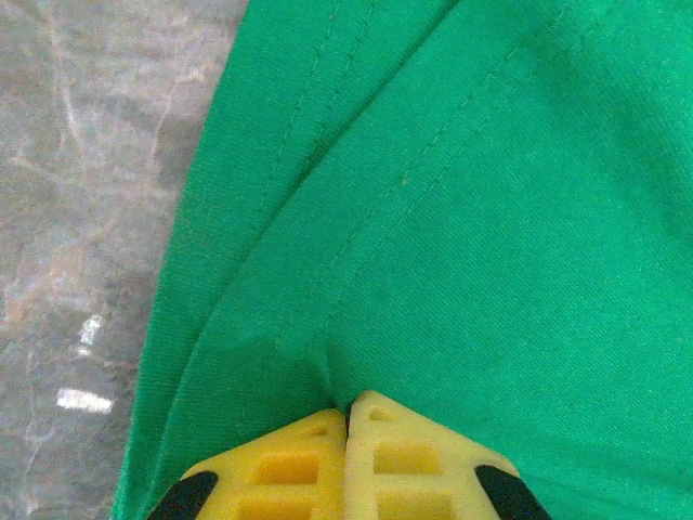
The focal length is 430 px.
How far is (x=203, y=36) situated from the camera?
0.242ft

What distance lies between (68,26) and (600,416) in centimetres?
13.3

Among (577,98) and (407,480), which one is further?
(577,98)

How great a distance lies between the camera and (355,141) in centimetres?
8.0

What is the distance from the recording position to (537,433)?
9.7cm

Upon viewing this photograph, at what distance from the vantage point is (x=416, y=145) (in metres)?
0.082

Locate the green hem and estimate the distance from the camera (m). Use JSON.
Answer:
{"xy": [325, 356], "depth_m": 0.085}

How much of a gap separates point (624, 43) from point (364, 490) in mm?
92

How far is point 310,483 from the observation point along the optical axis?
0.069m

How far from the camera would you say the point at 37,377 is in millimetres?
80

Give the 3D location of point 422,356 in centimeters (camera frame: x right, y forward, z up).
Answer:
(1.7, 8.9, -2.0)

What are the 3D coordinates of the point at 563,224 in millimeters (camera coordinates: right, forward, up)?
(48, 91, 8)

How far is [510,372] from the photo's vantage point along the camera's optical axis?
0.304 feet

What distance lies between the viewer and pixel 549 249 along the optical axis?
0.091m

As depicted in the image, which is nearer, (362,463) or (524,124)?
(362,463)

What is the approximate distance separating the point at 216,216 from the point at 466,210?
0.049 m
